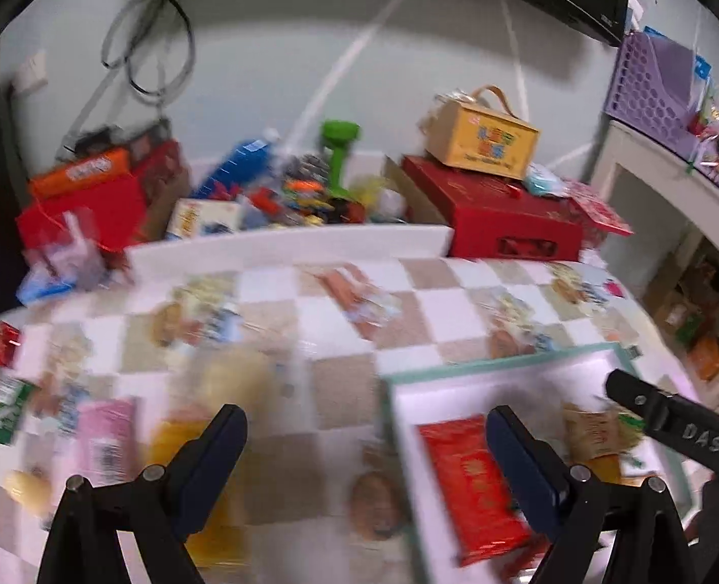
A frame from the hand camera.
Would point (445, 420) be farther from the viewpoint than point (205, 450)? Yes.
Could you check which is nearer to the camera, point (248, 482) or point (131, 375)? From the camera's viewpoint, the closer of point (248, 482) and point (131, 375) is point (248, 482).
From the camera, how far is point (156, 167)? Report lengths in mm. Measured from the camera, point (156, 167) is 405 millimetres away.
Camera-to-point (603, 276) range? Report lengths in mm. The image puts point (603, 276) at a depth of 432 millimetres.
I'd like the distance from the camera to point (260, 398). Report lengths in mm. Point (260, 398) lies at roughly 196 millimetres from the camera.
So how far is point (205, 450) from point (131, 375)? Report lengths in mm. The Euclidean distance from point (205, 450) to point (131, 375) measures 218 millimetres.
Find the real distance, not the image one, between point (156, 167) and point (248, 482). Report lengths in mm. The estimated distance from point (248, 482) to point (156, 167) is 484 millimetres.
